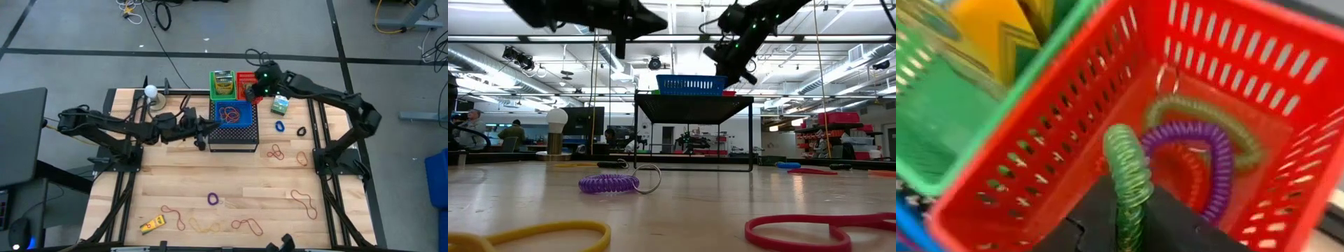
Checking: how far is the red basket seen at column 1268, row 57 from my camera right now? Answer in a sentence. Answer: From the viewpoint of this photo, the red basket seen at column 1268, row 57 is 16.1 cm away.
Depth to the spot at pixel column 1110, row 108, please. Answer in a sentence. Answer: The spot at pixel column 1110, row 108 sits 19.1 cm from the camera.
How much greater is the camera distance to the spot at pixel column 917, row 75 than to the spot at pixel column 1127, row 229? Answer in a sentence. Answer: From the camera, the spot at pixel column 917, row 75 is more distant than the spot at pixel column 1127, row 229 by 11.9 cm.
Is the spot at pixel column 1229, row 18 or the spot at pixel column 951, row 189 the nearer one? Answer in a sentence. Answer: When the spot at pixel column 1229, row 18 and the spot at pixel column 951, row 189 are compared by distance to the camera, the closer is the spot at pixel column 951, row 189.
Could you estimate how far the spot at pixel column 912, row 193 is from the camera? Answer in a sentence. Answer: The spot at pixel column 912, row 193 lies at roughly 18.6 cm from the camera.
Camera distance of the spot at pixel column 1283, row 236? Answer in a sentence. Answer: The estimated depth of the spot at pixel column 1283, row 236 from the camera is 11.2 cm.
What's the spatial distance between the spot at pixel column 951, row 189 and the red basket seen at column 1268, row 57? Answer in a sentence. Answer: The distance from the spot at pixel column 951, row 189 to the red basket seen at column 1268, row 57 is 14.8 cm.
